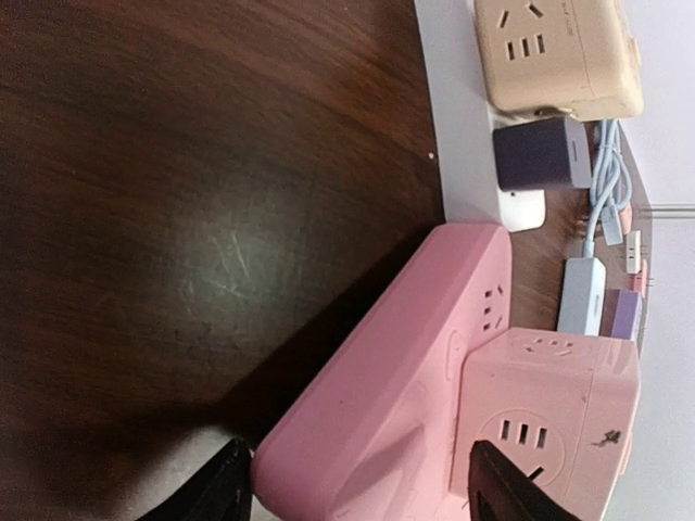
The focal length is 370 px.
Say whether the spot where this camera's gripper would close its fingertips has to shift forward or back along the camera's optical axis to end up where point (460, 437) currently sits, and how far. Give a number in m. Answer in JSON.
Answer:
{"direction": "forward", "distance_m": 0.023}

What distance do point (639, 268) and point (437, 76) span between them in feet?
1.711

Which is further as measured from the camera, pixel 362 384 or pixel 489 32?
pixel 489 32

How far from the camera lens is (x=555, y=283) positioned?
0.256 meters

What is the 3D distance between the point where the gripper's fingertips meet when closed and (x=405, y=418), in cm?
1.8

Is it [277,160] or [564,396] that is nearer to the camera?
[564,396]

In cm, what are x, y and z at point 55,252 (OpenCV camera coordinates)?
(-8.0, -0.5, 7.5)

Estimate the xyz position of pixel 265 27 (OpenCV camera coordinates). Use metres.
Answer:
(-0.032, -0.086, 0.106)

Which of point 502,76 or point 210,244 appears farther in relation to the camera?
point 502,76

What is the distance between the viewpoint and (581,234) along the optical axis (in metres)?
0.296

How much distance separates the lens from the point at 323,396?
97 millimetres

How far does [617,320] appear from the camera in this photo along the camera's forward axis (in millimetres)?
407

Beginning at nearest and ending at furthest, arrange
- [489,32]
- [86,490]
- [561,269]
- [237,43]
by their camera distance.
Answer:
[86,490]
[237,43]
[489,32]
[561,269]

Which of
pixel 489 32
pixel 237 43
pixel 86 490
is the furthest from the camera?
pixel 489 32

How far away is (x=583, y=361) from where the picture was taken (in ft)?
0.332

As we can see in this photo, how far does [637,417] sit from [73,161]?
1.016 m

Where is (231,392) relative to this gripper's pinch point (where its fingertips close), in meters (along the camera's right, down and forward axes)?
(-0.041, -0.014, 0.015)

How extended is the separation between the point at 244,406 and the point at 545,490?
10.4 centimetres

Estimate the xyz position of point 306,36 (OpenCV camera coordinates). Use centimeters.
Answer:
(-1.9, -8.8, 11.7)

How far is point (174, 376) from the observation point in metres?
0.097

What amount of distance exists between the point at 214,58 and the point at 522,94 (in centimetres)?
11.3

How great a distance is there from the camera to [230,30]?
3.90 inches

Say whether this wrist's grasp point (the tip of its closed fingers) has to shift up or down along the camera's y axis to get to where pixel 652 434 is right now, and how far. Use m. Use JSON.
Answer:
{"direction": "down", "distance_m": 0.332}

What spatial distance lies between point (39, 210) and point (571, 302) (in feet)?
1.040

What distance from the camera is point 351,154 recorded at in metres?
0.133

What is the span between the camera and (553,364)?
103 millimetres

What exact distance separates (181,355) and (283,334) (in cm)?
3.5
